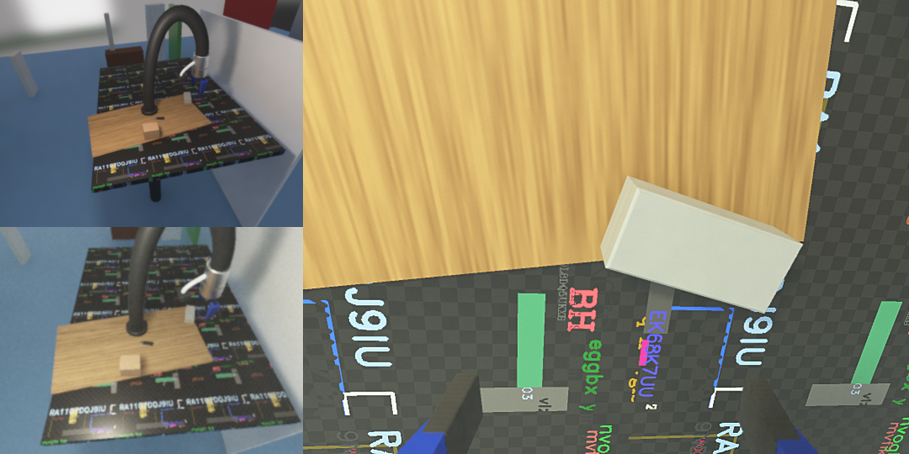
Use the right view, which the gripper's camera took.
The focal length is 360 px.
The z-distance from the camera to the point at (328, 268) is 17.0 cm.
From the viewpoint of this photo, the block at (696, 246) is 15.7 cm away.
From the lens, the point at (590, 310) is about 19.5 cm away.
